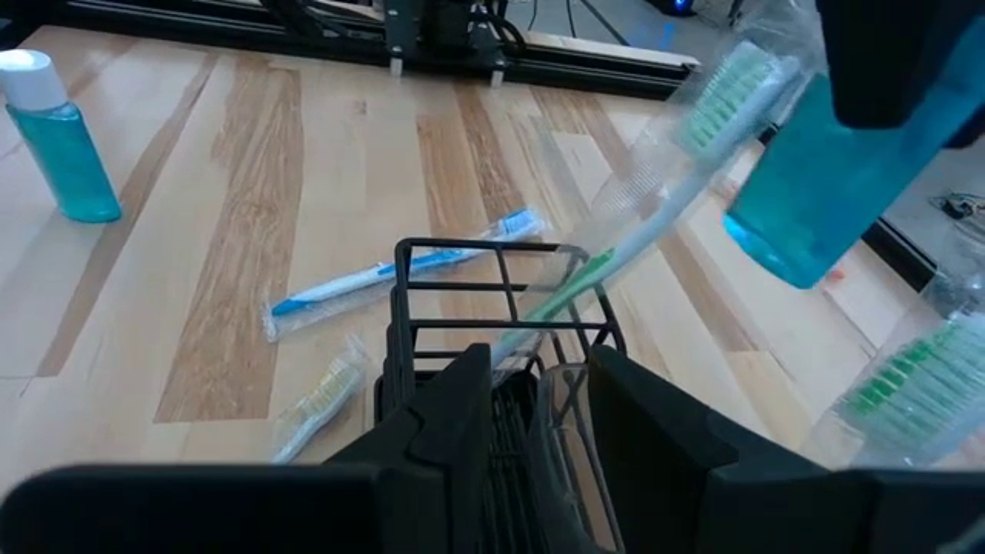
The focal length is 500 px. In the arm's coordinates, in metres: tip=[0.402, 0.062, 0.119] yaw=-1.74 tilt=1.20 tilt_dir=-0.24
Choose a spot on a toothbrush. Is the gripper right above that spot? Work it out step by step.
Toothbrush: at (754, 76)
Where the gripper would land: below the picture
Gap right in the picture: about 0.041 m
Gap up in the picture: about 0.049 m
Picture right, in the arm's axes = (cos(yaw), sin(yaw)) = (cos(-1.74), sin(-1.74)) = (-0.168, -0.986)
Picture up, in the arm's axes = (-sin(yaw), cos(yaw)) = (0.986, -0.168)
Move = gap right * picture right + gap up * picture up = 0.041 * (-0.168, -0.986) + 0.049 * (0.986, -0.168) = (0.041, -0.049) m
Goal = tip + move = (0.402, 0.062) + (0.041, -0.049) = (0.443, 0.013) m
Distance to move = sqrt(0.041^2 + (-0.049)^2) = 0.064 m
Lined up (within 0.02 m)? 0.064 >= 0.02, so no
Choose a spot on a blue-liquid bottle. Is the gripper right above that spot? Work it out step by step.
Blue-liquid bottle: at (42, 110)
Where the gripper would land: below the picture
Gap right in the picture: about -0.224 m
Gap up in the picture: about 0.167 m
Picture right, in the arm's axes = (cos(yaw), sin(yaw)) = (cos(-1.74), sin(-1.74)) = (-0.168, -0.986)
Picture up, in the arm's axes = (-sin(yaw), cos(yaw)) = (0.986, -0.168)
Move = gap right * picture right + gap up * picture up = -0.224 * (-0.168, -0.986) + 0.167 * (0.986, -0.168) = (0.202, 0.193) m
Goal = tip + move = (0.402, 0.062) + (0.202, 0.193) = (0.604, 0.255) m
Distance to move = sqrt(0.202^2 + 0.193^2) = 0.279 m
Lined up (within 0.02 m)? 0.279 >= 0.02, so no
